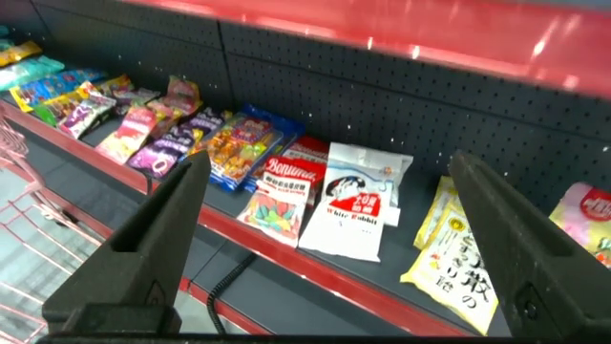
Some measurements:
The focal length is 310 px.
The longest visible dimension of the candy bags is 172 mm.
